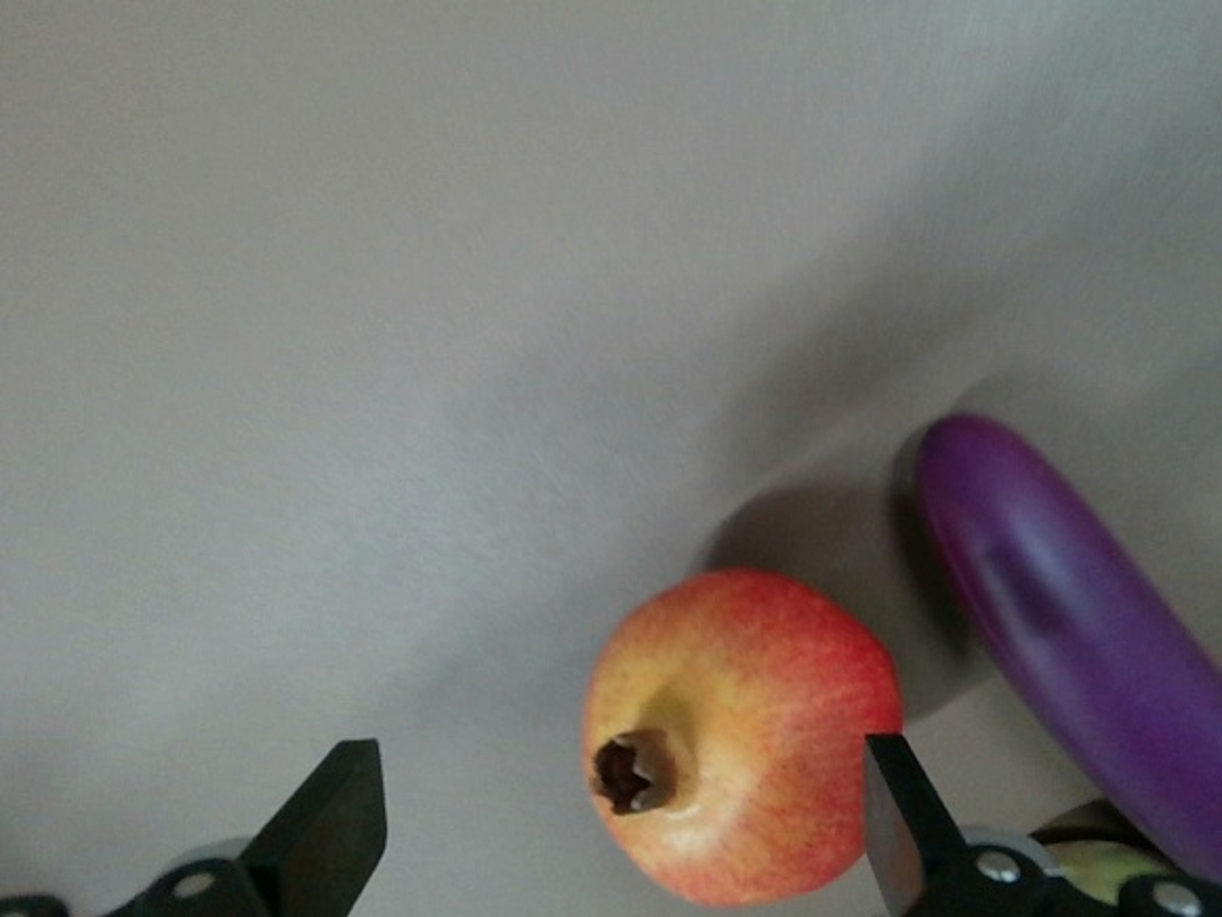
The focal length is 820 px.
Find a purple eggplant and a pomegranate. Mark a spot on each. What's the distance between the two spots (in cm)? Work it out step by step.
Purple eggplant: at (1103, 636), depth ≈ 17.1 cm
Pomegranate: at (741, 732), depth ≈ 16.8 cm
Difference across the image ≈ 7.9 cm
Depth difference = 17.1 − 16.8 = 0.3 cm
Straight-line distance = √(difference across the image² + depth difference²) = √(7.9² + 0.3²) = 7.9 cm
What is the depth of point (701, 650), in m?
0.176
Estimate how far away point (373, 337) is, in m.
0.243
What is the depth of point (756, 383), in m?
0.221
